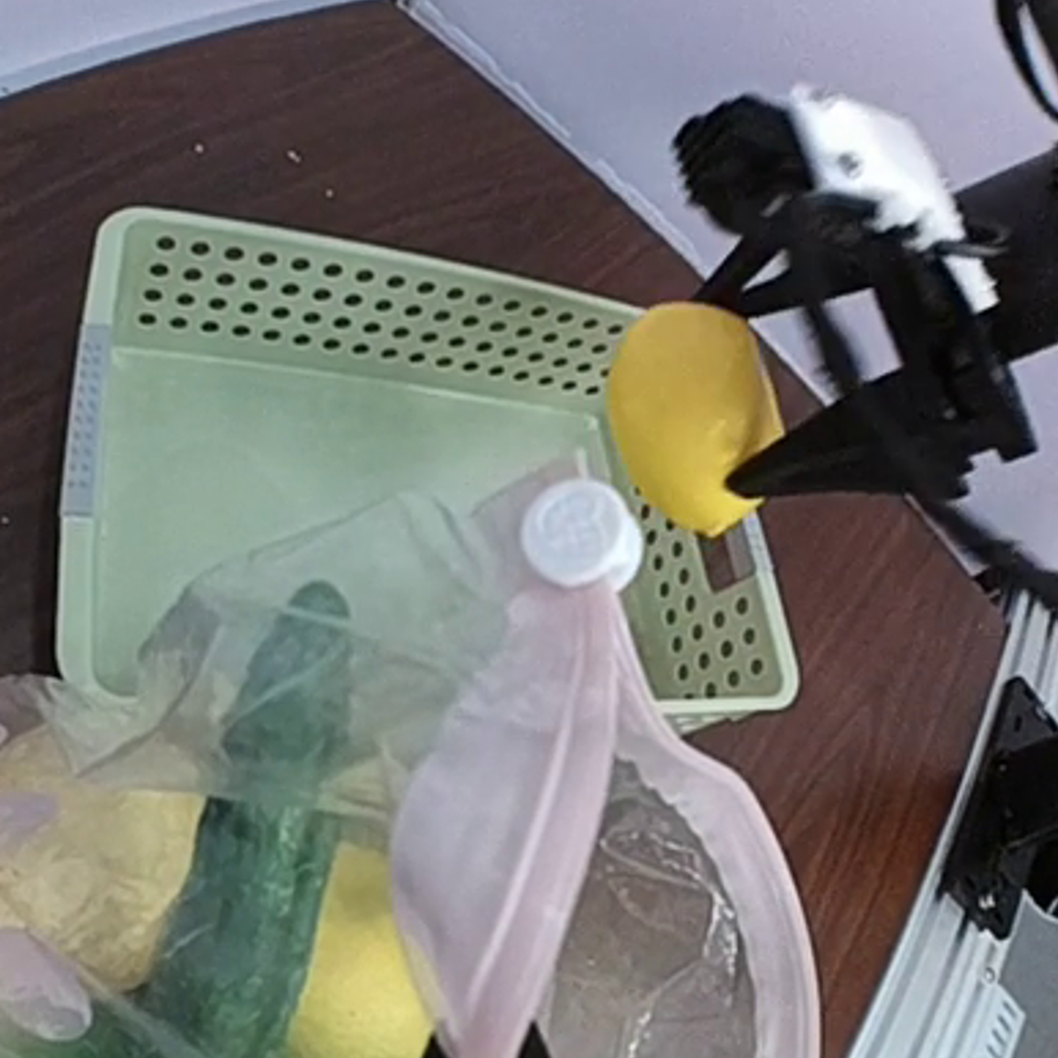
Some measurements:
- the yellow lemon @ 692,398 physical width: 6 centimeters
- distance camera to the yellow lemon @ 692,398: 30 centimeters
